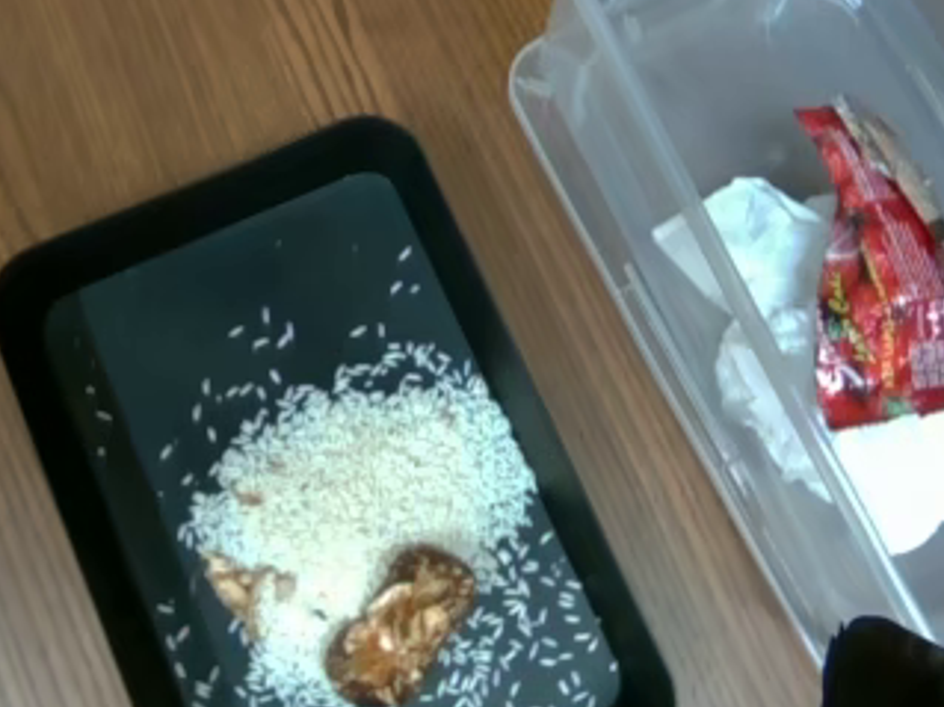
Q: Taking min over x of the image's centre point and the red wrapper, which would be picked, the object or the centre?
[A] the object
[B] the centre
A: [B]
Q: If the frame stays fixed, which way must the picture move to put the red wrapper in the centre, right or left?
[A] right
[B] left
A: [B]
